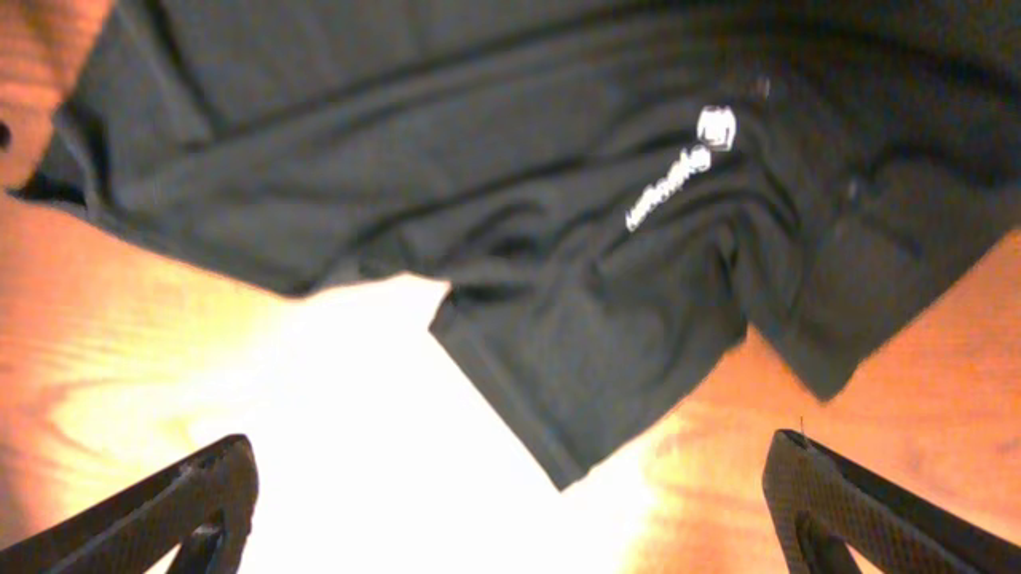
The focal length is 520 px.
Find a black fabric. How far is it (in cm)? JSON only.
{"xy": [316, 144], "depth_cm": 33.4}
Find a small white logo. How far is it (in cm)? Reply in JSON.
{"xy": [718, 121], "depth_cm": 31.0}
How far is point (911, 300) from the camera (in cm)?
31.5
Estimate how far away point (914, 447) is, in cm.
32.8
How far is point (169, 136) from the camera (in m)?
0.34
